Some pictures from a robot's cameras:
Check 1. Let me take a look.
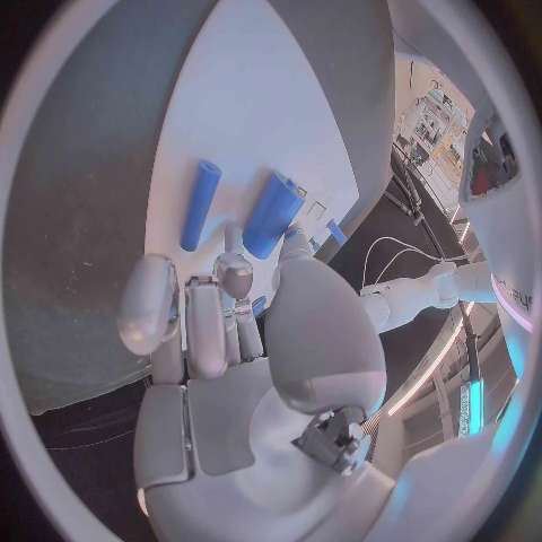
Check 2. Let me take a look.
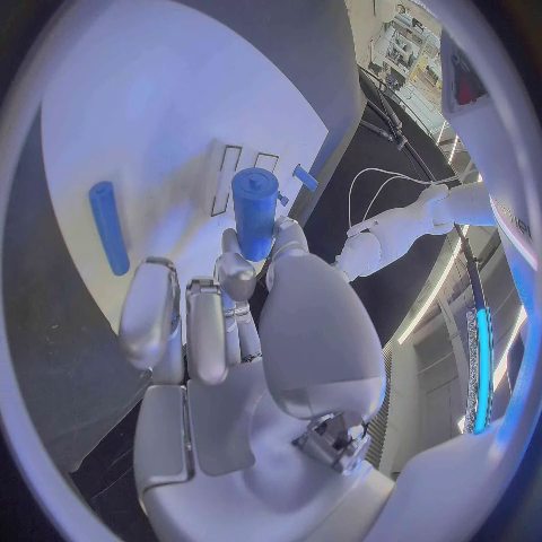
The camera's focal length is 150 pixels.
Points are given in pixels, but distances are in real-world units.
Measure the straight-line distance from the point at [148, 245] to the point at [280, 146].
17.6 centimeters
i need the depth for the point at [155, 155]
6.9 centimeters
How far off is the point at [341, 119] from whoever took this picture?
28.0 centimeters
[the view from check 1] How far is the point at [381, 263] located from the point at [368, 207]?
28.6 centimeters
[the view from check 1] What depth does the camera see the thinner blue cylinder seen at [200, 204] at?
8.2 centimeters
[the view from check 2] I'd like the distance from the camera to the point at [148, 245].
10.2 centimeters
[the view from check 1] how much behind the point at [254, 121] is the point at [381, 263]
56.4 centimeters
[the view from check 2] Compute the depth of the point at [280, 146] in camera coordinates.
17.3 centimeters
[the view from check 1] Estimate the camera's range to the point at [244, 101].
6.6 centimeters
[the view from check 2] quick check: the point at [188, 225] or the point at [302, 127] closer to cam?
The point at [188, 225]
